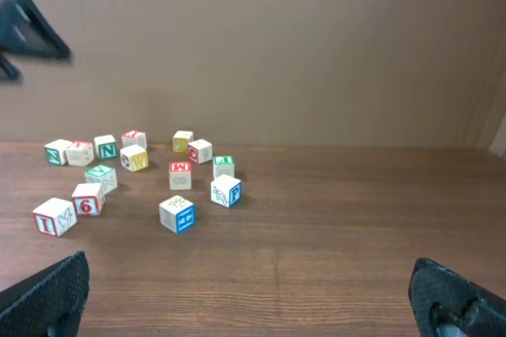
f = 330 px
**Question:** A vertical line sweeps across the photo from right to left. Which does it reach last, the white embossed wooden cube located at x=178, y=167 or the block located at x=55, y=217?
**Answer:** the block

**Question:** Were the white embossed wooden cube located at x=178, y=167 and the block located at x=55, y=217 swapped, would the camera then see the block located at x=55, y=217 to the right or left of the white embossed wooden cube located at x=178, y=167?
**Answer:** right

